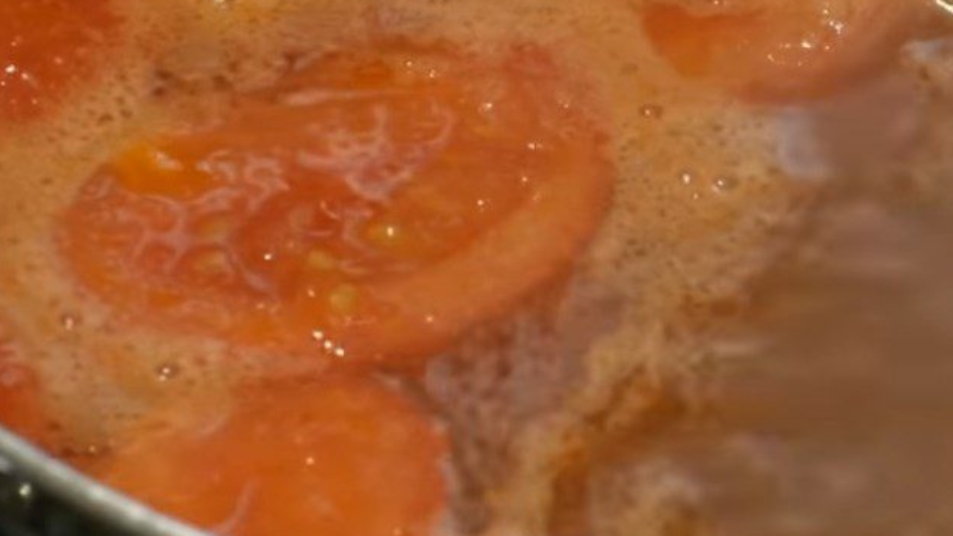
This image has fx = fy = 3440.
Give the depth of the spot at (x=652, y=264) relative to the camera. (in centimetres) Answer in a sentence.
The camera is separated from the spot at (x=652, y=264) by 39.4 centimetres.

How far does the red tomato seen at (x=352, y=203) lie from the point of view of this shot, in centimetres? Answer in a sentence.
In camera coordinates, the red tomato seen at (x=352, y=203) has a depth of 39.1 centimetres.

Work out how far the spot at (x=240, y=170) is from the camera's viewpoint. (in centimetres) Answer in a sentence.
From the viewpoint of this photo, the spot at (x=240, y=170) is 39.4 centimetres away.

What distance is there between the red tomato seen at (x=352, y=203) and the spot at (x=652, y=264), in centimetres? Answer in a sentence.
The distance from the red tomato seen at (x=352, y=203) to the spot at (x=652, y=264) is 3.5 centimetres.

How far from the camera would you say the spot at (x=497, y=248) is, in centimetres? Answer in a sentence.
Relative to the camera, the spot at (x=497, y=248) sits at a depth of 38.9 centimetres.

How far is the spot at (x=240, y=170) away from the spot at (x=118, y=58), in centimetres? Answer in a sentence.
The real-world distance between the spot at (x=240, y=170) and the spot at (x=118, y=58) is approximately 2.7 centimetres.

